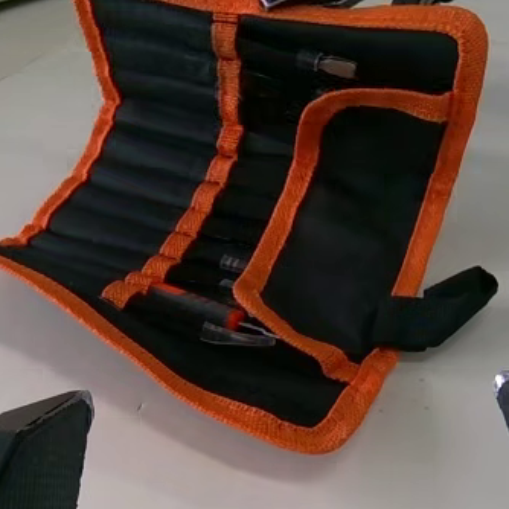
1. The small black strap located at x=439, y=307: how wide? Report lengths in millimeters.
20 millimeters.
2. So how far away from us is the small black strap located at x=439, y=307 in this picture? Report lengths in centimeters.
20.3 centimeters.
